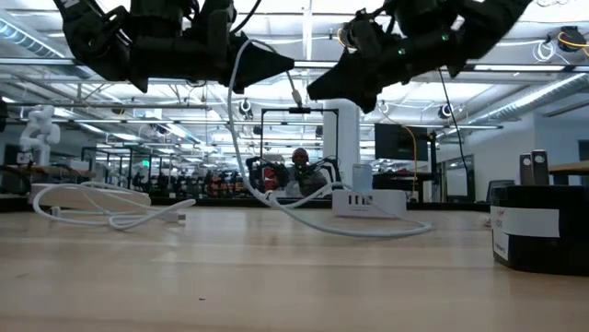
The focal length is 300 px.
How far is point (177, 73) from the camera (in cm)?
40.0
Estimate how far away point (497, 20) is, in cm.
37.9
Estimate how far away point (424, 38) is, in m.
0.403
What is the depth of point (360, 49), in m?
0.348
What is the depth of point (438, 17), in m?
0.414
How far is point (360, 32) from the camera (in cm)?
35.2
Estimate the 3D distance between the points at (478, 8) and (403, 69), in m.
0.111
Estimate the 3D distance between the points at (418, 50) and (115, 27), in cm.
38.9
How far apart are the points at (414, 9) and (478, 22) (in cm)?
8.1
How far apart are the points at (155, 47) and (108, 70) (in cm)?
7.5
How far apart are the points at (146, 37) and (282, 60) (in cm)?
17.6
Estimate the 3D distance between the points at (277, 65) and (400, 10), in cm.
19.3
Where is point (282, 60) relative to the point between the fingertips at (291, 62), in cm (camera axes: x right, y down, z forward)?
-1.2, 0.1, -0.9
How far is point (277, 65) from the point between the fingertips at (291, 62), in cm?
2.3
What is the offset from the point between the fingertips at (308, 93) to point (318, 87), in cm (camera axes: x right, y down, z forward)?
1.3, -0.4, -2.2
